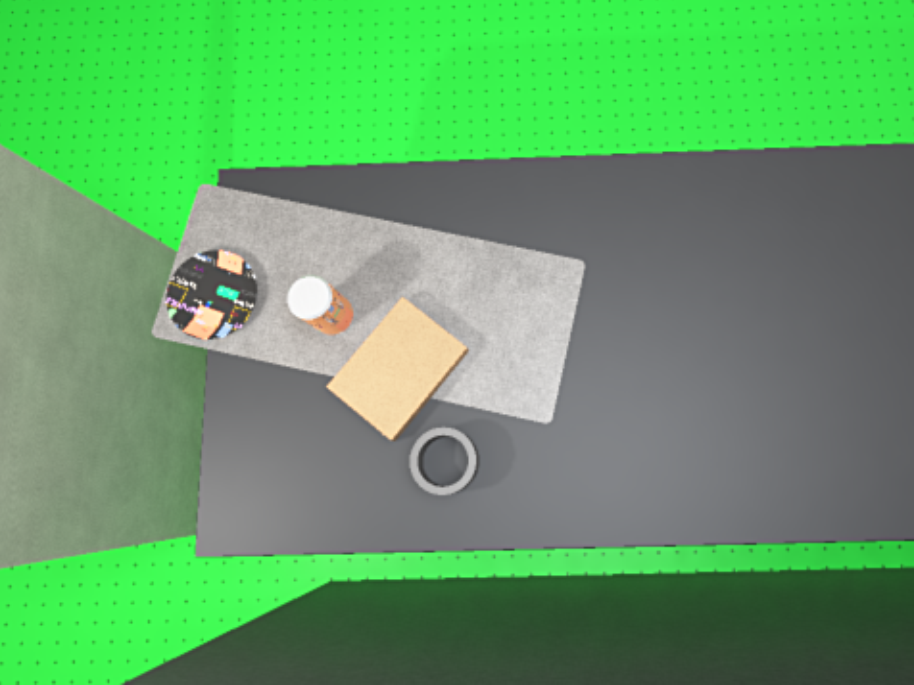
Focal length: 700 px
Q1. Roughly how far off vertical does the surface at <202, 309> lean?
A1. 90°

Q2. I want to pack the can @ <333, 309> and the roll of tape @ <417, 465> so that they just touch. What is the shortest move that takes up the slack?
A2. 21.8 cm

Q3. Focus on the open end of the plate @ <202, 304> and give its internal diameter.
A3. 14.3 cm

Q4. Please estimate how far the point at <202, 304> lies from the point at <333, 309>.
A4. 26.4 cm

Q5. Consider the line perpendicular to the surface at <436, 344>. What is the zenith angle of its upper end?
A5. 0°

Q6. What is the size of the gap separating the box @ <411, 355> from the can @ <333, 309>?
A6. 4.5 cm

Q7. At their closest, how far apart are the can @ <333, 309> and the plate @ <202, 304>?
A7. 8.9 cm

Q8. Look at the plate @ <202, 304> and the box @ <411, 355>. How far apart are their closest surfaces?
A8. 17.5 cm

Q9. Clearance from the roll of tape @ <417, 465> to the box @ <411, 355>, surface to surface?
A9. 3.4 cm

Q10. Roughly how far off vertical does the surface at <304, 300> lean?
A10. 90°

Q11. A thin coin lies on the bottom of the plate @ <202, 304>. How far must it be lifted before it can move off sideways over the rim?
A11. 1.4 cm

